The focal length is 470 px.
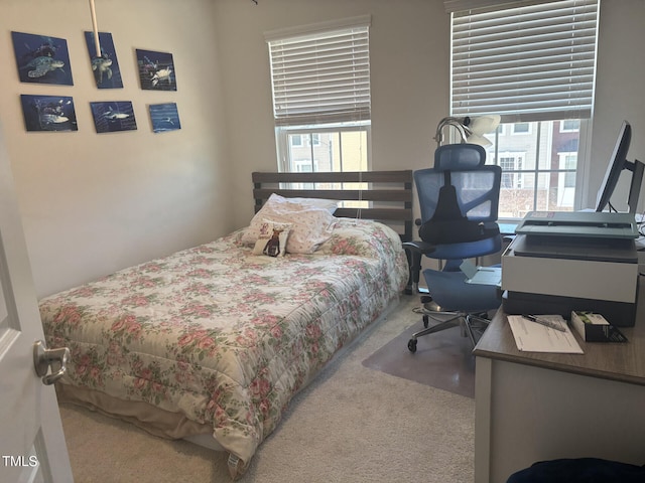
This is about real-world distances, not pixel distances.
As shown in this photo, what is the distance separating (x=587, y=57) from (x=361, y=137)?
1.70 metres

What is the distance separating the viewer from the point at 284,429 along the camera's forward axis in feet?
7.47

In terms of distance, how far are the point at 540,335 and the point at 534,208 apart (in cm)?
239

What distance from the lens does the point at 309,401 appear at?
2486 mm

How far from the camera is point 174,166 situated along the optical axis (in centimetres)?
396

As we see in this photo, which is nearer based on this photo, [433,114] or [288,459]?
[288,459]

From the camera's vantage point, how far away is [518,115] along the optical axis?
339cm

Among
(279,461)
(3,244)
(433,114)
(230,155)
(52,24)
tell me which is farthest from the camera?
(230,155)

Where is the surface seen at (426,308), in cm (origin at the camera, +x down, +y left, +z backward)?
(47, -73, -330)

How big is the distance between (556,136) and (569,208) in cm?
53

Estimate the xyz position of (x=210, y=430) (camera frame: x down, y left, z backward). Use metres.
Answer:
(0.83, 0.49, -2.07)

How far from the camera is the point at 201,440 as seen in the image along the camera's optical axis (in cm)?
218

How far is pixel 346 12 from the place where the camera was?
148 inches

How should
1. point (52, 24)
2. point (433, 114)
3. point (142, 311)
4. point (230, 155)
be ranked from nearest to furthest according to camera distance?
point (142, 311) → point (52, 24) → point (433, 114) → point (230, 155)

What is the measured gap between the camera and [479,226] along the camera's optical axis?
3025mm

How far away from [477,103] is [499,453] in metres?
2.74

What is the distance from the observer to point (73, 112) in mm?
3131

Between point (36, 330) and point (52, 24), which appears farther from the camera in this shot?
point (52, 24)

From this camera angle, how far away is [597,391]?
1249mm

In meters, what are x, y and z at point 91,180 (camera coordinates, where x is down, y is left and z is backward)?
(-0.42, 1.61, -3.29)

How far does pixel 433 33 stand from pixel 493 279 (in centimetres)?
219

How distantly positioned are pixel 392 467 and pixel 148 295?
64.2 inches
